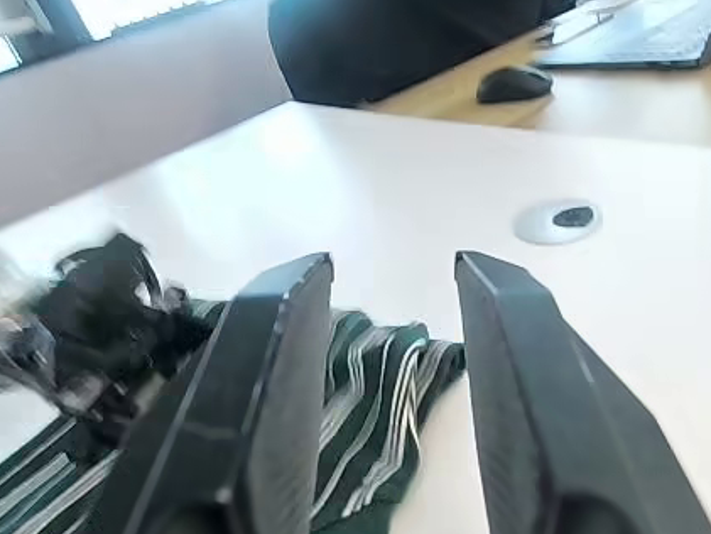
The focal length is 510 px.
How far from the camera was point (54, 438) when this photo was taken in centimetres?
31.5

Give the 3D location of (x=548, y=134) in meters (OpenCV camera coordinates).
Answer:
(0.180, -0.124, 0.469)

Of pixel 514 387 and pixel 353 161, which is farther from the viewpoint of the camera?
pixel 353 161

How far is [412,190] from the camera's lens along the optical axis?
468 mm

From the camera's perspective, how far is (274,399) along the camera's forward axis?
0.064 metres

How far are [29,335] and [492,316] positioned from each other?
24.5 cm

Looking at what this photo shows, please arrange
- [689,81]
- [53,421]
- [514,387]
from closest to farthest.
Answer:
[514,387] → [53,421] → [689,81]

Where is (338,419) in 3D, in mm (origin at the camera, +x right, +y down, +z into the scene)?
(-8, 70, 238)

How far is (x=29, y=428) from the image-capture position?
337 mm

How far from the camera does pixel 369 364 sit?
0.241 meters

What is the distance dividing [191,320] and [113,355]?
42 millimetres

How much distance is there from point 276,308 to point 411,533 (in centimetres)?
15.7

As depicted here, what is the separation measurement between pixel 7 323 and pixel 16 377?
2.7 centimetres

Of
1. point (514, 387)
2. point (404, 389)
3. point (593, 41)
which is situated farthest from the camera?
point (593, 41)

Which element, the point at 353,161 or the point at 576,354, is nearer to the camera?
the point at 576,354

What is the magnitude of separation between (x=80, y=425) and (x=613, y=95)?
53.7 centimetres

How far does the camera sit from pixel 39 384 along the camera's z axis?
250 mm

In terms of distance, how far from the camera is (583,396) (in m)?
0.062

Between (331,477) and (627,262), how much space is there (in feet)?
0.660

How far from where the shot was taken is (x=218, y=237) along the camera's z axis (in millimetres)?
529

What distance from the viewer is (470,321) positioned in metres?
0.090

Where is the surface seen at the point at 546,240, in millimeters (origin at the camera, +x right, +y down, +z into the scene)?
(125, -17, 330)

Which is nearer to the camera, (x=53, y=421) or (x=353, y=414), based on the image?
(x=353, y=414)
